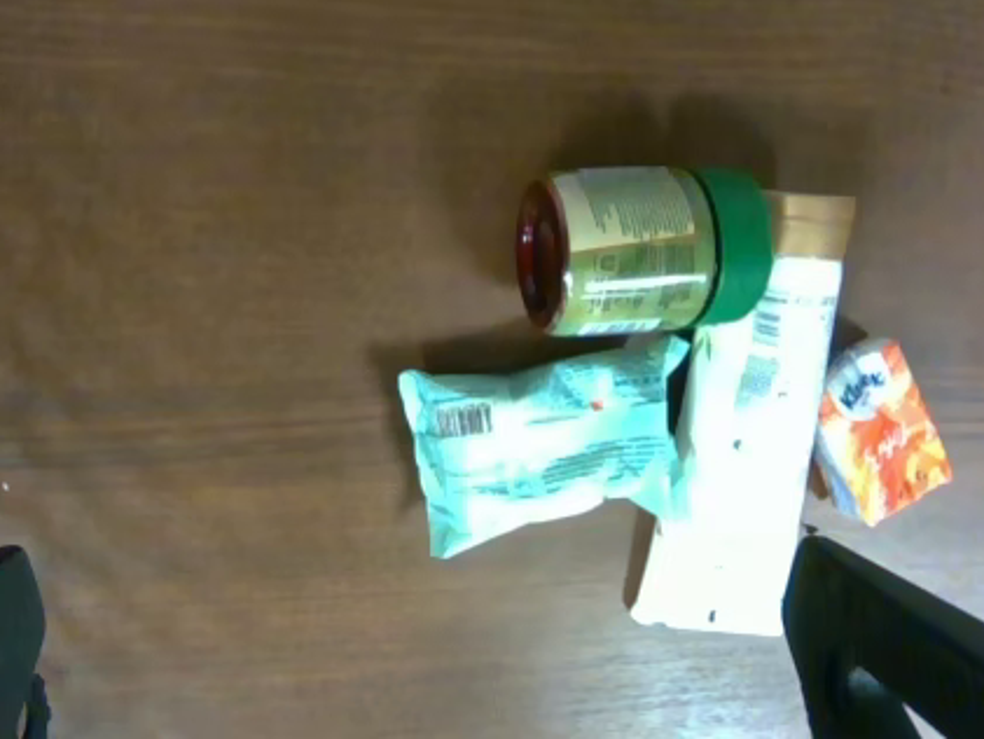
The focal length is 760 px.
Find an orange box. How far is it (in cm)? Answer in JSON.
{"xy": [879, 450], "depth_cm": 35.0}
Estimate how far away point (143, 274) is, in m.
0.325
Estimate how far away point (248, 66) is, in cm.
32.0
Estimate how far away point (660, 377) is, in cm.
32.4
